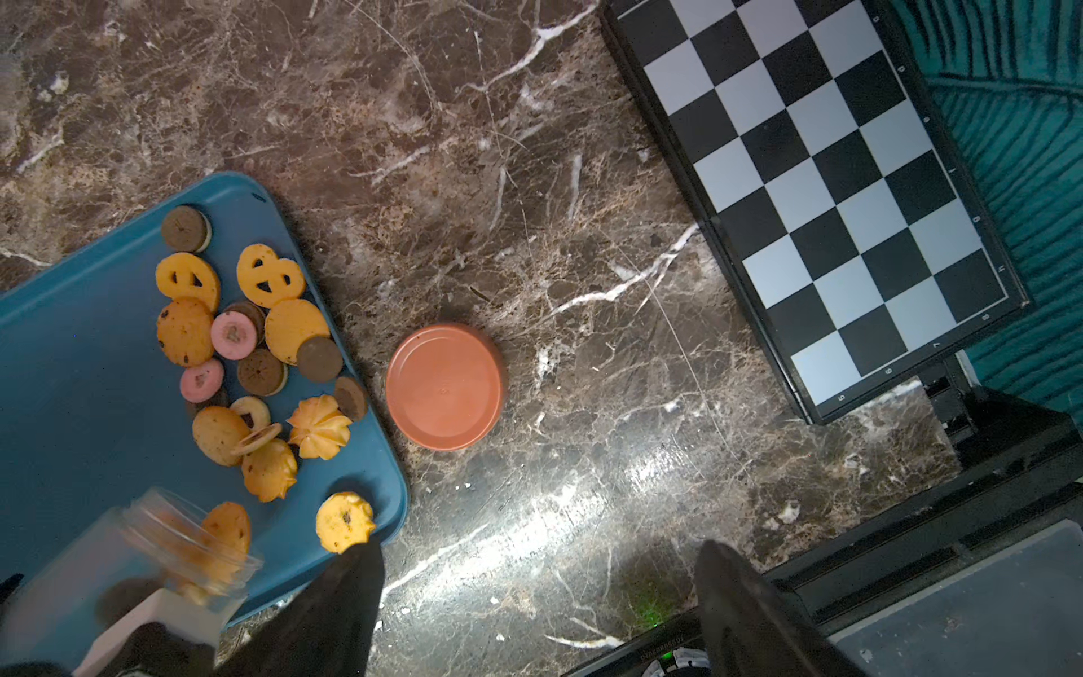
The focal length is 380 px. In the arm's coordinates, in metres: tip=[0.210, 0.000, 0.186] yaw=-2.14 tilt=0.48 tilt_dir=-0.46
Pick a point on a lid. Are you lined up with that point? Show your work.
Lid: at (445, 372)
Where the gripper would land: (552, 426)
Error right in the image ≈ -0.072 m
Error up in the image ≈ 0.036 m
Image right, in the arm's axes = (cos(yaw), sin(yaw)) = (cos(-2.14), sin(-2.14)) = (-0.539, -0.842)
Image up, in the arm's axes = (-sin(yaw), cos(yaw)) = (0.842, -0.539)
Move = error right × image right + error up × image up = -0.072 × (-0.539, -0.842) + 0.036 × (0.842, -0.539) = (0.069, 0.041) m
Target = tip + move = (0.210, 0.000) + (0.069, 0.041) = (0.279, 0.041) m
Distance to move = √(0.069² + 0.041²) = 0.080 m
Lined up (within 0.02 m)? 0.080 ≥ 0.02, so no
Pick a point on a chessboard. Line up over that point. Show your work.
Chessboard: at (791, 114)
Where the gripper would land: (552, 426)
Error right in the image ≈ 0.146 m
Error up in the image ≈ 0.188 m
Image right, in the arm's axes = (cos(yaw), sin(yaw)) = (cos(-2.14), sin(-2.14)) = (-0.539, -0.842)
Image up, in the arm's axes = (-sin(yaw), cos(yaw)) = (0.842, -0.539)
Move = error right × image right + error up × image up = 0.146 × (-0.539, -0.842) + 0.188 × (0.842, -0.539) = (0.080, -0.224) m
Target = tip + move = (0.210, 0.000) + (0.080, -0.224) = (0.290, -0.224) m
Distance to move = √(0.080² + (-0.224)²) = 0.238 m
Lined up before the move (within 0.02 m)? 0.238 ≥ 0.02, so no
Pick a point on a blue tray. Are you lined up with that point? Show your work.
Blue tray: at (96, 424)
Where the gripper would land: (552, 426)
Error right in the image ≈ -0.337 m
Error up in the image ≈ -0.003 m
Image right, in the arm's axes = (cos(yaw), sin(yaw)) = (cos(-2.14), sin(-2.14)) = (-0.539, -0.842)
Image up, in the arm's axes = (-sin(yaw), cos(yaw)) = (0.842, -0.539)
Move = error right × image right + error up × image up = -0.337 × (-0.539, -0.842) + (-0.003) × (0.842, -0.539) = (0.179, 0.285) m
Target = tip + move = (0.210, 0.000) + (0.179, 0.285) = (0.389, 0.285) m
Distance to move = √(0.179² + 0.285²) = 0.337 m
Lined up (within 0.02 m)? 0.337 ≥ 0.02, so no
